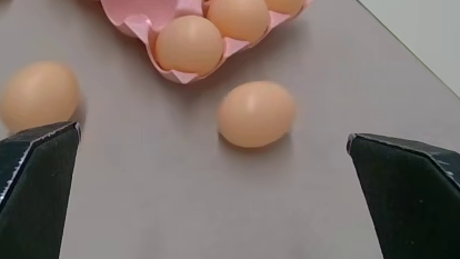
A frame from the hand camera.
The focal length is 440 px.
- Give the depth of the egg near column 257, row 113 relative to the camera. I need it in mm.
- 243 mm
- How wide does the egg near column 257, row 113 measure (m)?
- 0.043 m
